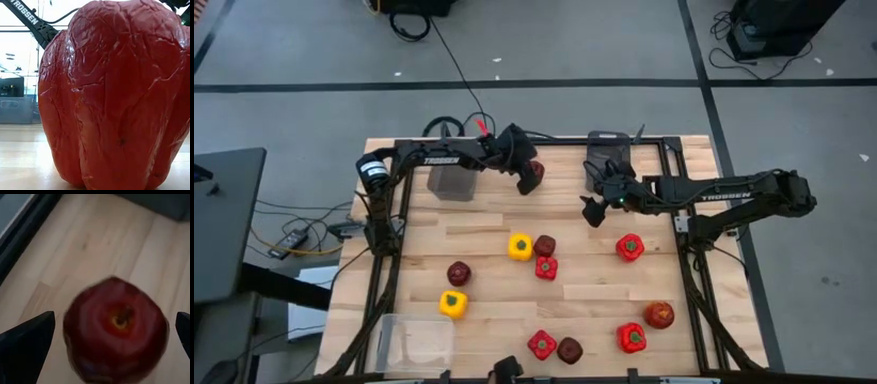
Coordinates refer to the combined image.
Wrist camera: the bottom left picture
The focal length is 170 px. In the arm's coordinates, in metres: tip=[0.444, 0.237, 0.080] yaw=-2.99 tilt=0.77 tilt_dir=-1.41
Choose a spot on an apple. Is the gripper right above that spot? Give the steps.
Apple: pixel (114, 328)
Where the gripper would land: (118, 320)
Gap right in the picture ~ -0.003 m
Gap up in the picture ~ -0.008 m
Picture right, in the arm's axes = (cos(yaw), sin(yaw)) = (cos(-2.99), sin(-2.99)) = (-0.989, -0.151)
Picture up, in the arm's axes = (-sin(yaw), cos(yaw)) = (0.151, -0.989)
Move = gap right * picture right + gap up * picture up = -0.003 * (-0.989, -0.151) + (-0.008) * (0.151, -0.989) = (0.002, 0.008) m
New position = tip + move = (0.444, 0.237) + (0.002, 0.008) = (0.446, 0.245) m
Distance to move = sqrt(0.002**2 + 0.008**2) = 0.008 m
Lined up (within 0.02 m)? 0.008 < 0.02, so yes
